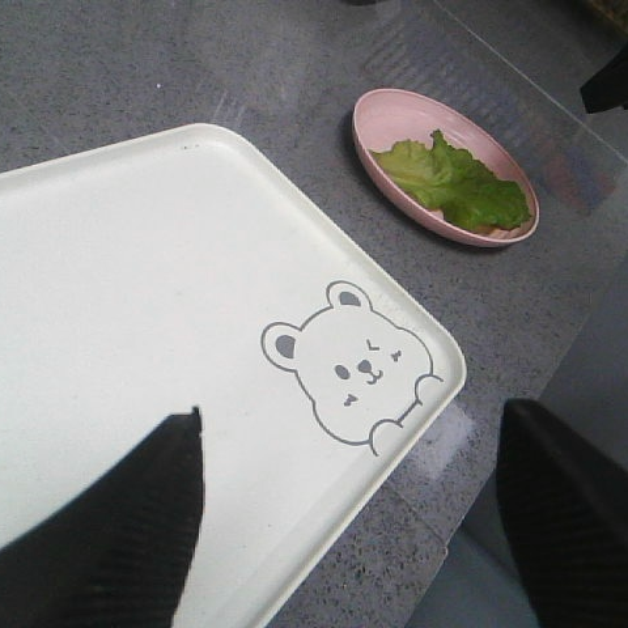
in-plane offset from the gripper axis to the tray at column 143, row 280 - 11 centimetres left and 6 centimetres down.
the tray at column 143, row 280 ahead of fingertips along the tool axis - 25 centimetres.
